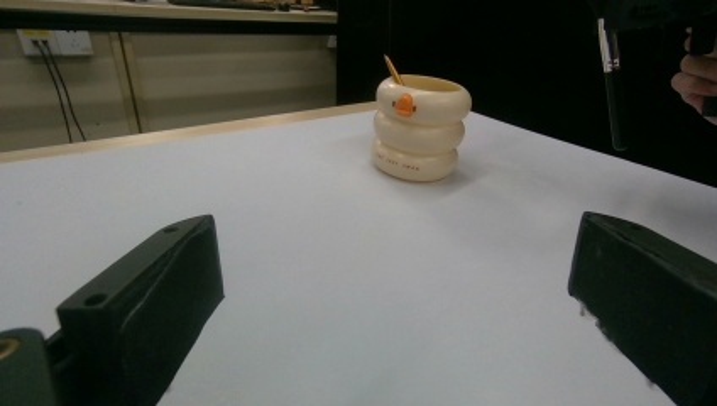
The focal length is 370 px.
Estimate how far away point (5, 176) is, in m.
0.335
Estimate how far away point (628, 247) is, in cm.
7.8
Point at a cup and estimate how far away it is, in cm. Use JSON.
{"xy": [425, 105], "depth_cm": 35.8}
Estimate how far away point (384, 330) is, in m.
0.224
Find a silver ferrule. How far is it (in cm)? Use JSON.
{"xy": [607, 38], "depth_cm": 30.2}
